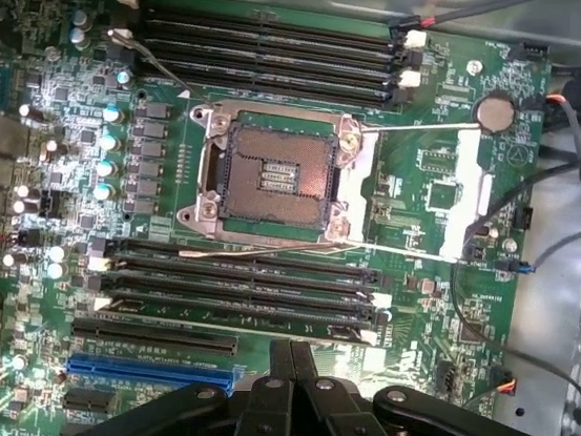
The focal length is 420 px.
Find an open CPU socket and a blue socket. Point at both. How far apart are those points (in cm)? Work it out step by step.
Open CPU socket: at (275, 172), depth ≈ 22.4 cm
Blue socket: at (149, 373), depth ≈ 21.9 cm
Gap in the image plane ≈ 12.7 cm
Depth gap = 22.4 − 21.9 = 0.5 cm
Total distance = √(gap in the image plane² + depth gap²) = √(12.7² + 0.5²) = 12.7 cm
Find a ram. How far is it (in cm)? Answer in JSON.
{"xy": [240, 324], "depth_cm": 22.2}
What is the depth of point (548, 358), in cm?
25.1
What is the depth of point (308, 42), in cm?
21.9
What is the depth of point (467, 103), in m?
0.225
